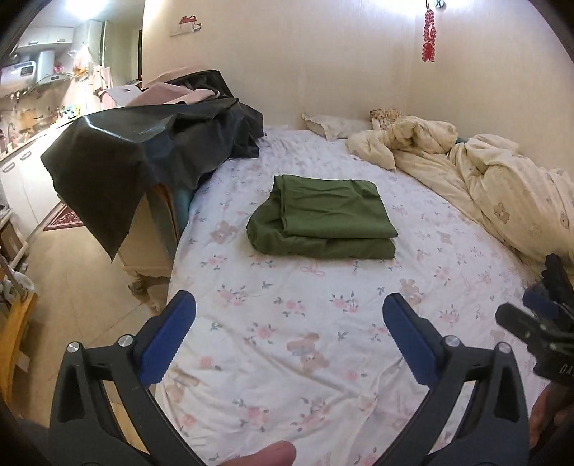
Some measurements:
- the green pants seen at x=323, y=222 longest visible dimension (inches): 12.2
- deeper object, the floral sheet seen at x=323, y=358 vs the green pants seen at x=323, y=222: green pants
